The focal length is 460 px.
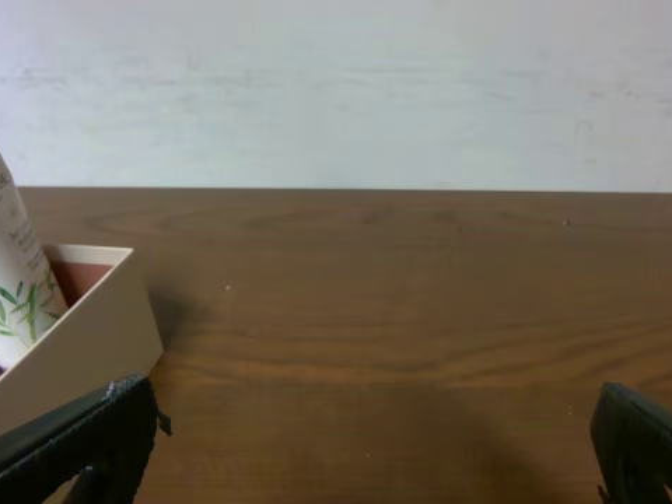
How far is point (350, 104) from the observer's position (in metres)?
0.564

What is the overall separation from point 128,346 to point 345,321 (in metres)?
0.163

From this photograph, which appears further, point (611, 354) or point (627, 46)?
point (627, 46)

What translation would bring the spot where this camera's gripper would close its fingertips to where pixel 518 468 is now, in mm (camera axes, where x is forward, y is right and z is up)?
(166, 102, -94)

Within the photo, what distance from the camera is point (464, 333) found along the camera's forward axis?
364 mm

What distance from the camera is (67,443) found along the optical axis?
76 mm

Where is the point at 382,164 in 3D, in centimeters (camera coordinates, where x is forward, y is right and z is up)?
(60.2, 6.4, 11.6)

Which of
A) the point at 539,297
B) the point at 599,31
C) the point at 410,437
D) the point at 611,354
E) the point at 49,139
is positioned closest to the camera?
the point at 410,437

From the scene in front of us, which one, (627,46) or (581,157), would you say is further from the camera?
(581,157)

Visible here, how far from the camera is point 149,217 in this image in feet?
1.853

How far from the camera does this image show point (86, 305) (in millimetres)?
269

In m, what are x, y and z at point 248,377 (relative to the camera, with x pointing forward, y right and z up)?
(0.334, -0.062, -0.090)

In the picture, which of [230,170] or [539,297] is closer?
[539,297]

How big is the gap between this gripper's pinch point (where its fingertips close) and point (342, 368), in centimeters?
24.7

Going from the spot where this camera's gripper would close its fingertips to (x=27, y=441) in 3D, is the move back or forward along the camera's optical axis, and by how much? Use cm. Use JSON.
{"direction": "back", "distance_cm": 2.2}

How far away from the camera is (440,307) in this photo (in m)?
0.394

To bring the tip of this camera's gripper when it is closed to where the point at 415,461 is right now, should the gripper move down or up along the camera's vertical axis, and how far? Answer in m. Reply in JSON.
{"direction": "down", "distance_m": 0.091}

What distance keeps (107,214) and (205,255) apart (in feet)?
0.573

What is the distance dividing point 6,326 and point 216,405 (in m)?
0.135

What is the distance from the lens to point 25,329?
29.7 centimetres

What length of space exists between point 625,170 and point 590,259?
212 mm

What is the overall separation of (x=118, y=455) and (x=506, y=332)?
1.085 ft

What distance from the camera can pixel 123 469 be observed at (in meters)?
0.090

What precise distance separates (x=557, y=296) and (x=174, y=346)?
333 millimetres

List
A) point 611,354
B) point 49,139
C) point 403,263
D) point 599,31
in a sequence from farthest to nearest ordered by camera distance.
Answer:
point 49,139, point 599,31, point 403,263, point 611,354

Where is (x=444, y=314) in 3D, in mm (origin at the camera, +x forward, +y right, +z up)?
(387, 94, -54)

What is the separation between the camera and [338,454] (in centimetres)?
27.6
